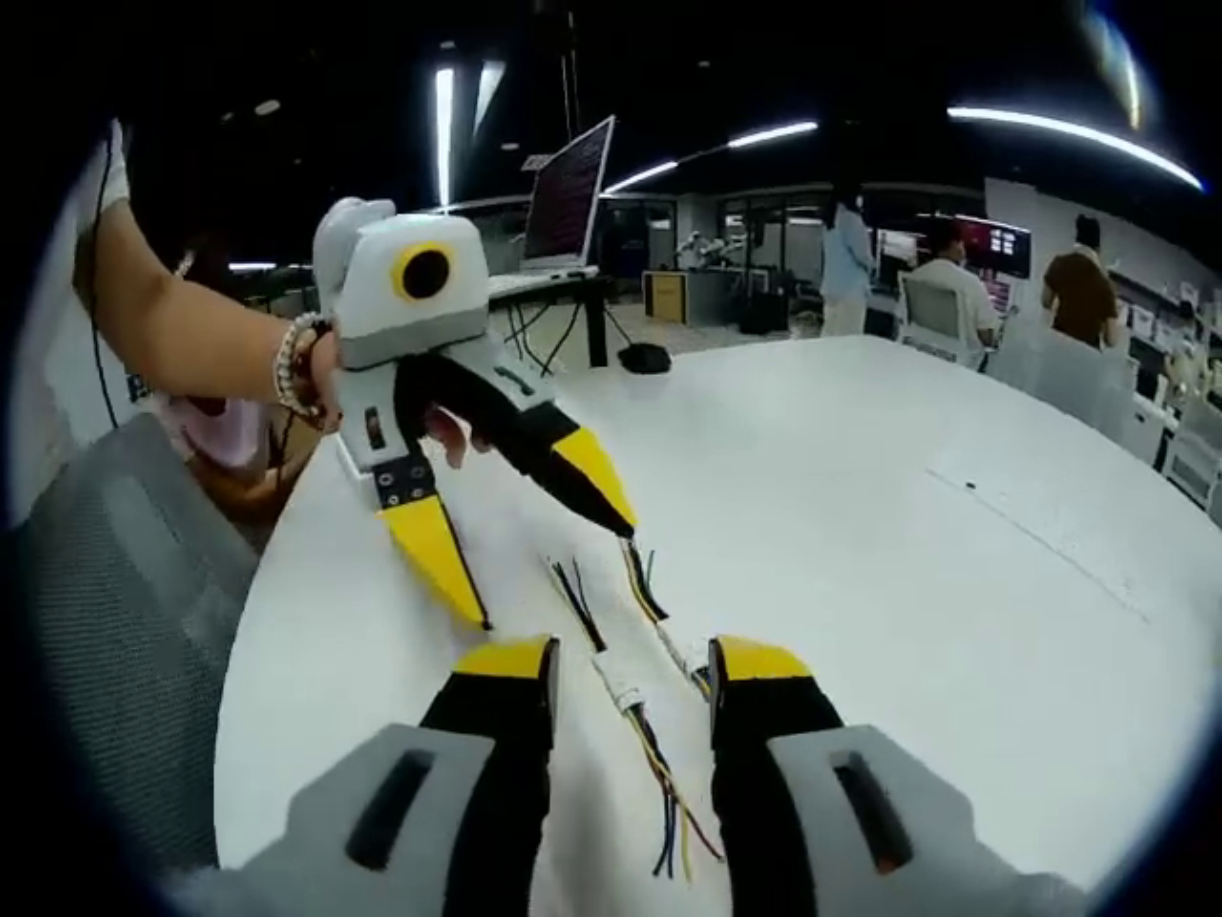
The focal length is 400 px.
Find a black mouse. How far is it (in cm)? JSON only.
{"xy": [638, 358], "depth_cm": 56.8}
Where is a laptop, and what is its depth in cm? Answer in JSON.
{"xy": [566, 191], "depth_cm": 55.2}
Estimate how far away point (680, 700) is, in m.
0.154
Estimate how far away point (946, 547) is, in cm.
21.1
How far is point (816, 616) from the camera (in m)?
0.186
